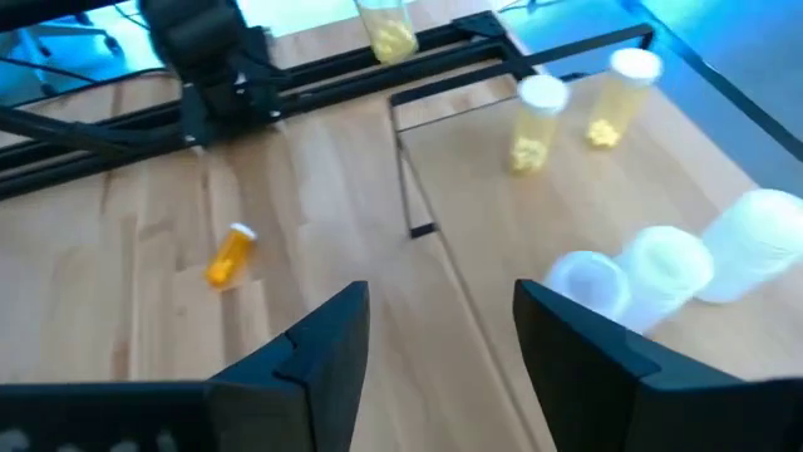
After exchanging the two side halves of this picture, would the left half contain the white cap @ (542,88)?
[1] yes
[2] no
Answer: [1] yes
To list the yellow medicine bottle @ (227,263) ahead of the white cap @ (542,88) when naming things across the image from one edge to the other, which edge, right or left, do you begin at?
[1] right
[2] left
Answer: [2] left
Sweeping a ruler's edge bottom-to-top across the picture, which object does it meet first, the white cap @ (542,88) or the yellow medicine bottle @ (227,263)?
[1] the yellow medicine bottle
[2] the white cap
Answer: [1] the yellow medicine bottle
